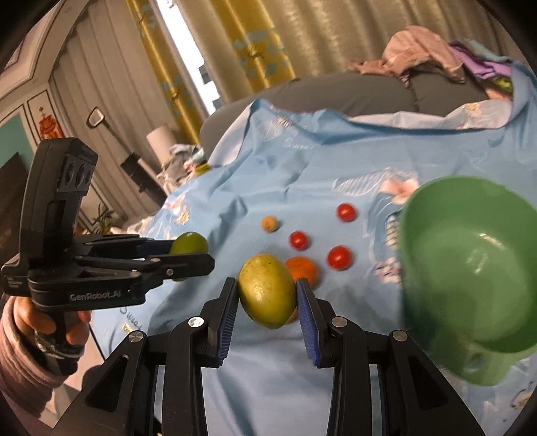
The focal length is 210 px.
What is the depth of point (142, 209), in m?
1.865
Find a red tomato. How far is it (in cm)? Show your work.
Location: (340, 256)
Endpoints: (331, 267), (349, 249)
Size in pixels = √((349 − 331)² + (267 − 249)²) = 25 px
Physical size ≈ 2.9 cm
Distance from the camera = focal length × physical size ÷ size in pixels = 210 × 2.9 ÷ 25 = 24.4 cm
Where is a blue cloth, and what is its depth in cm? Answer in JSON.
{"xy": [297, 165], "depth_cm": 45.0}
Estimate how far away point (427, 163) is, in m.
0.301
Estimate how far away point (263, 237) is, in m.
0.330
